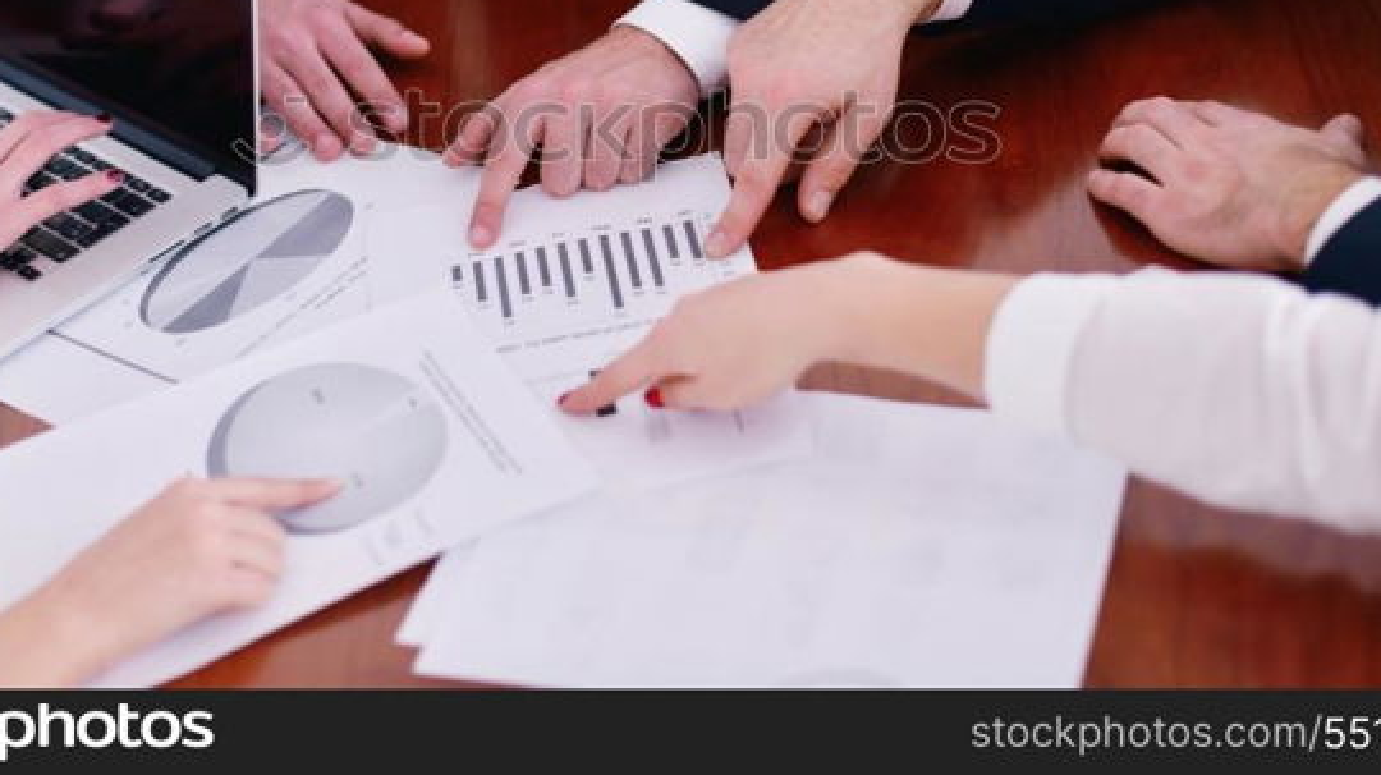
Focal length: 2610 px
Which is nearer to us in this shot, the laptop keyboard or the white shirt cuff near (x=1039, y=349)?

Depth-wise, of the laptop keyboard and the white shirt cuff near (x=1039, y=349), the nearer is the white shirt cuff.

